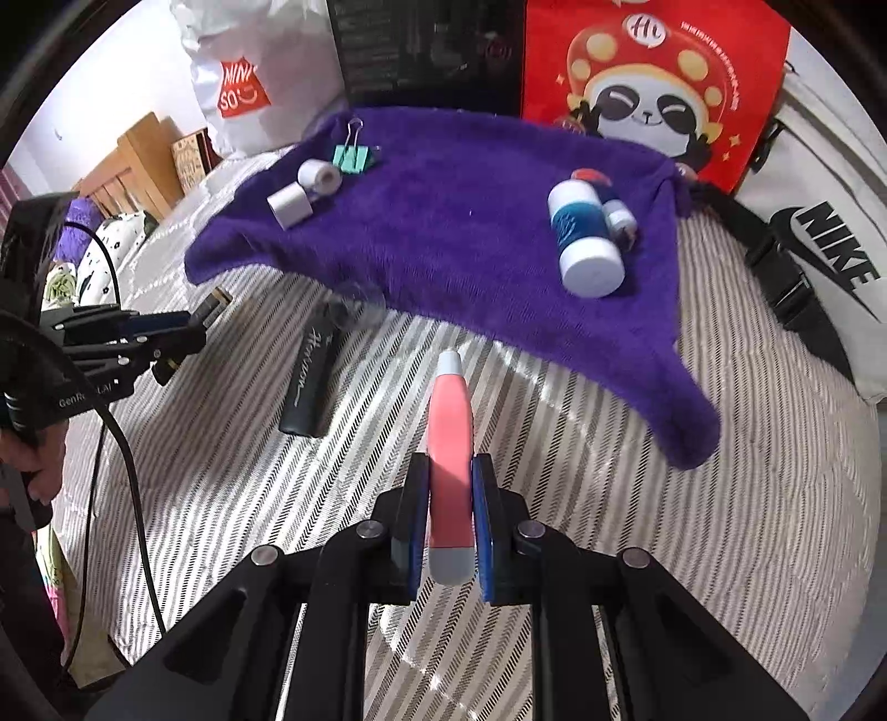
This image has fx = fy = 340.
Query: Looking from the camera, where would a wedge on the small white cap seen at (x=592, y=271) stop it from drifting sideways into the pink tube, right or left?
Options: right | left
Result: left
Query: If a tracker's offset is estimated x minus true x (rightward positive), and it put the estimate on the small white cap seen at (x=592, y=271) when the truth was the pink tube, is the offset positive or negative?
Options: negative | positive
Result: positive
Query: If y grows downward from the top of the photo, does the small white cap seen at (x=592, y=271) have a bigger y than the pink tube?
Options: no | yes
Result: no
